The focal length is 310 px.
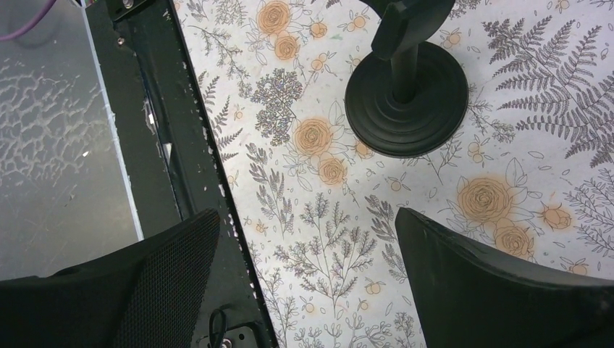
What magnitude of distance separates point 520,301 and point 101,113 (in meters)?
0.481

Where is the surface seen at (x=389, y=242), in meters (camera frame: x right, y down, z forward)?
(0.075, 0.061, 0.297)

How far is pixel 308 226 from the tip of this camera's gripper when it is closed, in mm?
174

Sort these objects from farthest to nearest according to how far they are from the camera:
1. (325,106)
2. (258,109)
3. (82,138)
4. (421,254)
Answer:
1. (82,138)
2. (258,109)
3. (325,106)
4. (421,254)

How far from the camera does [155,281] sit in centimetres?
8.9

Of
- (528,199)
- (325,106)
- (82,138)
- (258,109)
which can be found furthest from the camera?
(82,138)

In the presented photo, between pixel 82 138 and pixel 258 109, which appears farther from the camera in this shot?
pixel 82 138

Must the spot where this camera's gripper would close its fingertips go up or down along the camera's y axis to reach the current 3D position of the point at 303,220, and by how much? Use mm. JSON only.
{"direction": "down", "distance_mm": 25}

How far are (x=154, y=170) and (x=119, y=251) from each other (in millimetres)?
313

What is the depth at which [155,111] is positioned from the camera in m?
0.385

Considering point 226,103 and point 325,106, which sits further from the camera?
point 226,103

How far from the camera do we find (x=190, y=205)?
0.361 meters

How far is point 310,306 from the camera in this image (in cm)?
31.3

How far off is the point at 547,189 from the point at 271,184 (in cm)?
25.3

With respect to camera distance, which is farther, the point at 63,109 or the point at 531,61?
the point at 63,109

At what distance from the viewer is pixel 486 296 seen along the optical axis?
75mm

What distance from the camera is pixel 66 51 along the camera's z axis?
1.433 feet

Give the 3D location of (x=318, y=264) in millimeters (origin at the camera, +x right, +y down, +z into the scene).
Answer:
(8, 87, 314)

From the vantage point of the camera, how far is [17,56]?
18.33 inches

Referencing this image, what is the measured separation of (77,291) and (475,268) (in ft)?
0.294

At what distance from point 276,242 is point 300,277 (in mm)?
43

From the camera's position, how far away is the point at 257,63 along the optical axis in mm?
352

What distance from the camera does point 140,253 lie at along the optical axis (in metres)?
0.090

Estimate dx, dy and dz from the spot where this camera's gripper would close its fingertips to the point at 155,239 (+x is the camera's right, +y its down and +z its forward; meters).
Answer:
(-0.051, 0.002, -0.046)

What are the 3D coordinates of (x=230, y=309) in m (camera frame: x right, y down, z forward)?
(-0.085, 0.142, 0.335)

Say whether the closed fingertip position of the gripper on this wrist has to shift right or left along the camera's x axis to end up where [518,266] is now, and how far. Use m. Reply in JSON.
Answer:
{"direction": "right", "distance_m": 0.054}

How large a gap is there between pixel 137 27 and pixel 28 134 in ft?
0.745
